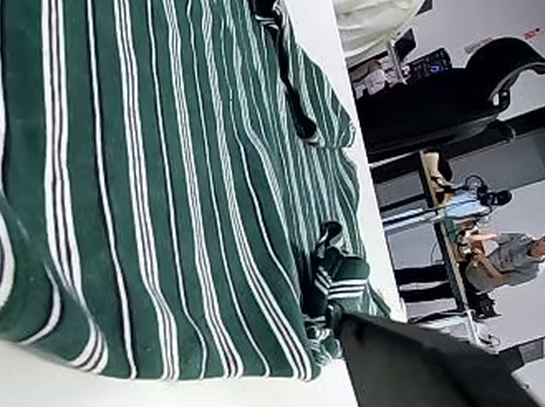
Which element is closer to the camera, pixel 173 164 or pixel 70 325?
pixel 70 325

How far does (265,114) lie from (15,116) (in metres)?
0.212

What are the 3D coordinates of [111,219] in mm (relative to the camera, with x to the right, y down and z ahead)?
(-46, 4, 139)

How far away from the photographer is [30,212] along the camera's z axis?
110 millimetres

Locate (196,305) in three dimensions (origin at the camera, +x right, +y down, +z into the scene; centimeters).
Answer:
(-2.6, 3.5, 16.9)

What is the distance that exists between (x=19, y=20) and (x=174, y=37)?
101 millimetres

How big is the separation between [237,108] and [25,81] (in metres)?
0.156

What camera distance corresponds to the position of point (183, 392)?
0.516 ft

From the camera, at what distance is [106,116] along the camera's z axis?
153mm

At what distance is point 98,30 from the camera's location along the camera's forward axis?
6.44 inches

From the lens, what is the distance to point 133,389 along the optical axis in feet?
0.441

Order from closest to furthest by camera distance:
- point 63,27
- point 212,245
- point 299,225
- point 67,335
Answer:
point 67,335 → point 63,27 → point 212,245 → point 299,225

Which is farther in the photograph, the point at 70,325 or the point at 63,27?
the point at 63,27

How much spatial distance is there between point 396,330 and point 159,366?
75 mm

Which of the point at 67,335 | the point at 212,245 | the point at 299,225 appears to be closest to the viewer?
the point at 67,335

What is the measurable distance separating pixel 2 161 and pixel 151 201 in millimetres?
60

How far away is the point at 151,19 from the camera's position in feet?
0.676

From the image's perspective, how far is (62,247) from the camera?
11.7 centimetres

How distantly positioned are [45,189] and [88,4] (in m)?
0.075

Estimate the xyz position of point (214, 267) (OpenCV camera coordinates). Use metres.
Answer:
(-0.022, 0.025, 0.192)

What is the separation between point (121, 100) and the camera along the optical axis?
165 mm

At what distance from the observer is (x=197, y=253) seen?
18.3 centimetres
